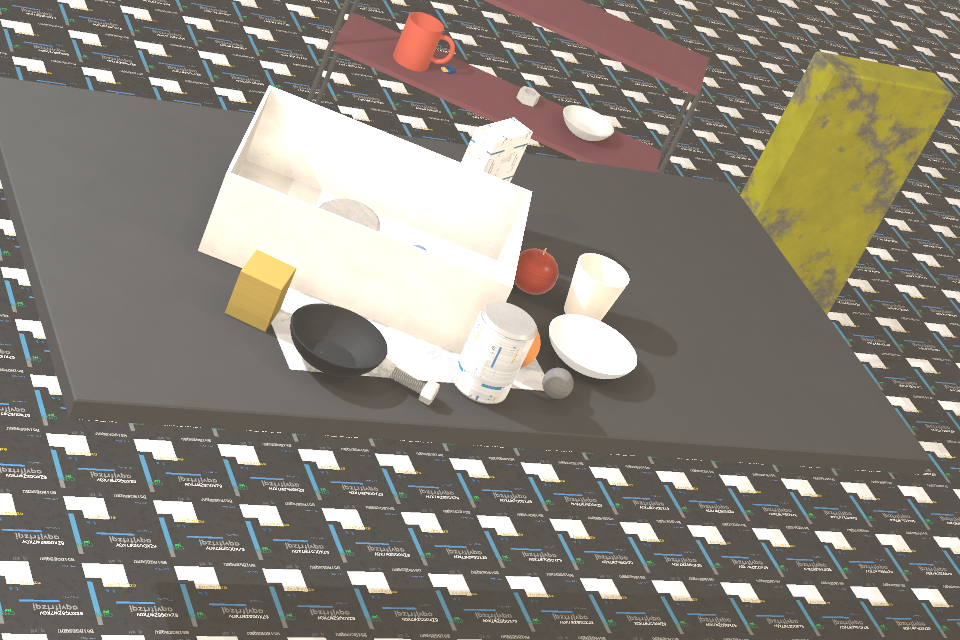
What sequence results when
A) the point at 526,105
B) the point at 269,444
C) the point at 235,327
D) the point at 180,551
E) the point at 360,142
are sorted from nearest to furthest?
the point at 235,327 → the point at 360,142 → the point at 180,551 → the point at 269,444 → the point at 526,105

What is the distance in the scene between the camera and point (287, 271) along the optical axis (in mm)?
2491

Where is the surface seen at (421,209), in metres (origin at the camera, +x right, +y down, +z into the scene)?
(-0.080, -0.151, 2.801)

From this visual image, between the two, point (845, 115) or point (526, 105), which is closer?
point (845, 115)

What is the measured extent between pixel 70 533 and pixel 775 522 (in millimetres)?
1472

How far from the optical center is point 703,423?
8.847ft

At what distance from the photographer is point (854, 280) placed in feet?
16.636

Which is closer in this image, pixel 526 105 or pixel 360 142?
pixel 360 142

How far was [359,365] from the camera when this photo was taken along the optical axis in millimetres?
2494

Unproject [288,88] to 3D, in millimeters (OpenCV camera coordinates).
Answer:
(-445, -538, 4771)

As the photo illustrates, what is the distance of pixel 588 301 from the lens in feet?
9.038

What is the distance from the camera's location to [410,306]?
2.582 m

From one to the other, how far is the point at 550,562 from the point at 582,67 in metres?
2.105

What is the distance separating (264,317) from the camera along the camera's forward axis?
2.478m

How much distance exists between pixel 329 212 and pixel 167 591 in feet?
3.219

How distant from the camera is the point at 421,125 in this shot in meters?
4.871

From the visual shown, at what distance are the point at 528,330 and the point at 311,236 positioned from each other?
0.970 feet
